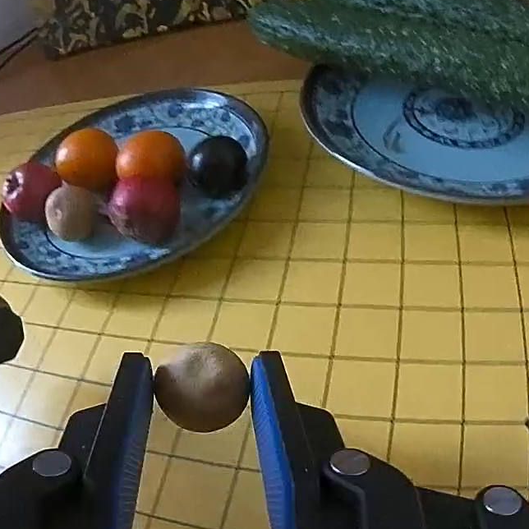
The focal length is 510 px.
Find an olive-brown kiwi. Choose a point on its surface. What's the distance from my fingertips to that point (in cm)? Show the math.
Where the fingertips would meet: at (209, 376), depth ≈ 12.9 cm
Olive-brown kiwi: at (200, 387), depth ≈ 11.3 cm
Forward = object depth - fingertip depth = 11.3 - 12.9 = -1.6 cm
Right of the fingertips ≈ -0.2 cm
Down from the fingertips ≈ -0.2 cm
Distance = sqrt(forward^2 + right^2 + down^2) = sqrt((-1.6)^2 + (-0.2)^2 + (-0.2)^2) = 1.6 cm
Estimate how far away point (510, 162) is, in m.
0.202
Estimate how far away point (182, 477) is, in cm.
15.3
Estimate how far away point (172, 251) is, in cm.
20.5
